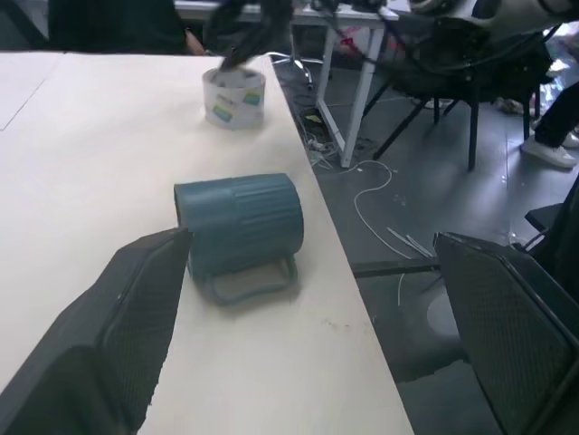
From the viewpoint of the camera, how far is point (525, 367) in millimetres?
66

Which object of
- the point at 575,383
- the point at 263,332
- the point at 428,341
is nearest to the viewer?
the point at 575,383

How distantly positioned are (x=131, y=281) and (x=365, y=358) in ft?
0.82

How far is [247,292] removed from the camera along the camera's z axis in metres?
0.31

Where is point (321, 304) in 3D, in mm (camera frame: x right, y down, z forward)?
(28, 75, 311)

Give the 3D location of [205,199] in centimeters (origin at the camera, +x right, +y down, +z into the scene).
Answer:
(-6.8, -1.5, 29.1)

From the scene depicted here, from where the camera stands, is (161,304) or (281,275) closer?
(161,304)

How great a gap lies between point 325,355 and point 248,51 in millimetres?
339

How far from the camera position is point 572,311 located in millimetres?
62

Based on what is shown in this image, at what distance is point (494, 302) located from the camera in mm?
74

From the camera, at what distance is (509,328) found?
0.228 ft

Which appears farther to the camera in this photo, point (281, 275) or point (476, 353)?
point (281, 275)

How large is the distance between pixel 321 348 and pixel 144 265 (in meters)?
0.24

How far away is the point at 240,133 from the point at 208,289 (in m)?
0.28

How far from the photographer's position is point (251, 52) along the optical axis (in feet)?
1.36

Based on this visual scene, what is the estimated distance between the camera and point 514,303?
6.8cm

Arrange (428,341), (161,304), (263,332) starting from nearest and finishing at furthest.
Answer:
(161,304)
(263,332)
(428,341)

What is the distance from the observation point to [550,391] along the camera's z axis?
61 mm

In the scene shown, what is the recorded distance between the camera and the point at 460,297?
8.8cm

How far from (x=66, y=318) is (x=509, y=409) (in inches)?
3.34

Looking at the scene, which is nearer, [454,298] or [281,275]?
[454,298]

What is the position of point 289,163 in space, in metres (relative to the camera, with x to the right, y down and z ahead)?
(0.001, -0.072, 0.472)

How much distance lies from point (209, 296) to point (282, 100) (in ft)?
1.33
